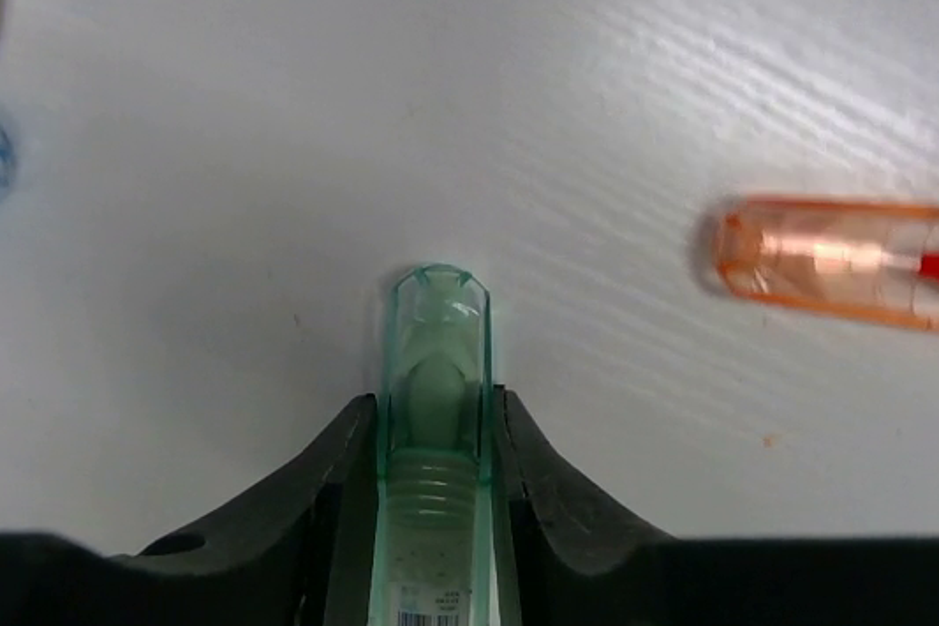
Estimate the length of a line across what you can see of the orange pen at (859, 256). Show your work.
Real size ≈ 2.4 cm
Edge pixels: (855, 320), (863, 200)
Size in the image = sqrt((863 - 855)^2 + (320 - 200)^2) = 120 px
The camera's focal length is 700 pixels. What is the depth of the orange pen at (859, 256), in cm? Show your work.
Distance from the camera = focal length * real size / size in the image = 700 * 2.4 / 120 = 14.0 cm
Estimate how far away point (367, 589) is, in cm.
11.6
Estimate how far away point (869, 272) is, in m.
0.14
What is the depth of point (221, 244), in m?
0.14
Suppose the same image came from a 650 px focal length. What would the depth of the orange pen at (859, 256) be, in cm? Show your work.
Distance from the camera = focal length * real size / size in the image = 650 * 2.4 / 120 = 13.0 cm
